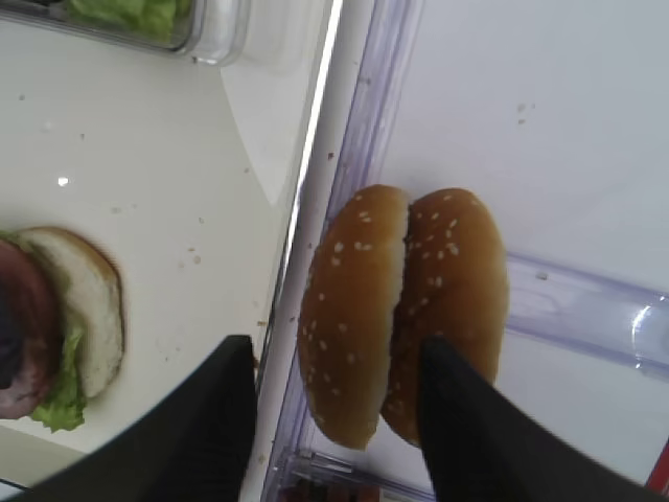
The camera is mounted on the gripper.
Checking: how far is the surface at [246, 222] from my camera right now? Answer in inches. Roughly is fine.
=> About 9 in.
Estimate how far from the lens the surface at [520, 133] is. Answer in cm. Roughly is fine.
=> 20 cm, roughly.
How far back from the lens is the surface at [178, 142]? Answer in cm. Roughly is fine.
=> Looks like 23 cm.
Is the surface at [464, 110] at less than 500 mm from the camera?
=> Yes.
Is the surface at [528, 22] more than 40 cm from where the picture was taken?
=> No.
